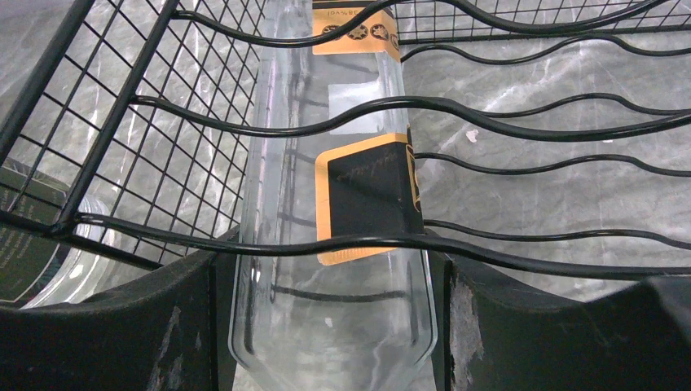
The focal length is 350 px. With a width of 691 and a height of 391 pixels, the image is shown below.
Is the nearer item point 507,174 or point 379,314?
point 379,314

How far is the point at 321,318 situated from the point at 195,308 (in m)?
0.039

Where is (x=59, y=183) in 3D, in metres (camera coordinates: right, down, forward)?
(-0.183, -0.006, 0.219)

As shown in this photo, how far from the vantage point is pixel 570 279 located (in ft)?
0.587

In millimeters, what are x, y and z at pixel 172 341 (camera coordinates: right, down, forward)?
(-43, 35, 83)

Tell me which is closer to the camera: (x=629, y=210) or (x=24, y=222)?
(x=24, y=222)

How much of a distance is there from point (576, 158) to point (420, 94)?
105 mm

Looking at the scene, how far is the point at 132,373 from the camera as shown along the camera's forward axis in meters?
0.069

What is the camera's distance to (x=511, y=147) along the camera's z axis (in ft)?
0.706

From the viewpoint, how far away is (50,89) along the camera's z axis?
1.082 ft

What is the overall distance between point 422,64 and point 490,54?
0.047m

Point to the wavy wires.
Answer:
(492,125)

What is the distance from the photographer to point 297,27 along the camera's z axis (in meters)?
0.168

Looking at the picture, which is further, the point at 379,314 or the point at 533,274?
the point at 533,274

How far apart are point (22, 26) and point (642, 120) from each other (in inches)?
22.90

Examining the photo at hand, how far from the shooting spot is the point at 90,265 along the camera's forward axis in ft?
0.728

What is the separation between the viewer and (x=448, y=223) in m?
0.202

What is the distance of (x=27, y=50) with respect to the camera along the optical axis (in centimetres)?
36.5

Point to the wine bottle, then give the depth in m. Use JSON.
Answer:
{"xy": [335, 284], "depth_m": 0.118}
